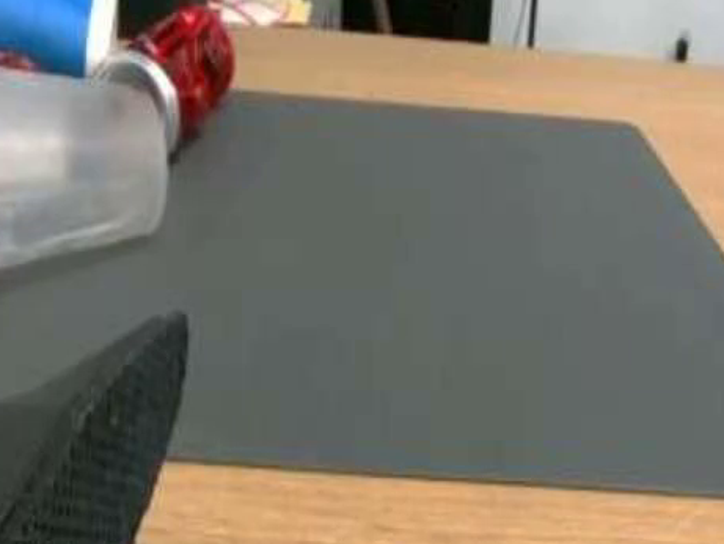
**the depth at the spot at <605, 19> (millimeters)?**
2881 mm

**whats closer to the camera the spot at <674, 540> or the spot at <531, 244>**
the spot at <674, 540>

**What's the depth of the spot at <665, 455> in this frame (millimeters)?**
263 mm

**What's the camera's distance to the spot at <47, 324> (millimeters)?**
328 mm

**Distance of the spot at <531, 244> relative to the spot at <13, 222> (millimeters)?**
245 mm

**Compute the depth difference, the spot at <13, 222> minus the spot at <46, 469>. Give it in millimeters.**
259 mm

**Now find how far the spot at <47, 324> is from the spot at <46, 469>. Give it in millimeters.**
267 mm

